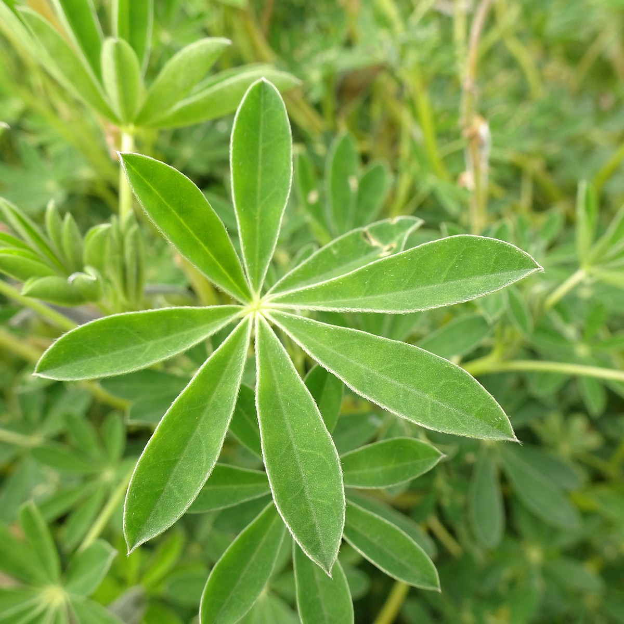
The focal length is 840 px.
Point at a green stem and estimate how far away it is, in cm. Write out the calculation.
Location: (122, 181)
Endpoints: (124, 222), (127, 130)
Size in the image = sqrt((127 - 124)^2 + (222 - 130)^2) = 92 px
Real size ≈ 1.8 cm
Distance = focal length * real size / size in the image = 840 * 1.8 / 92 = 16.4 cm
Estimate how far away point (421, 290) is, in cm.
13.0
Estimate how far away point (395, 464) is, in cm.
15.0
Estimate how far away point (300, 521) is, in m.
0.12
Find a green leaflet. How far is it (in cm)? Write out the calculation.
Location: (418, 277)
Endpoints: (271, 302), (534, 261)
Size in the image = sqrt((534 - 271)^2 + (302 - 261)^2) = 266 px
Real size ≈ 4.1 cm
Distance = focal length * real size / size in the image = 840 * 4.1 / 266 = 12.9 cm
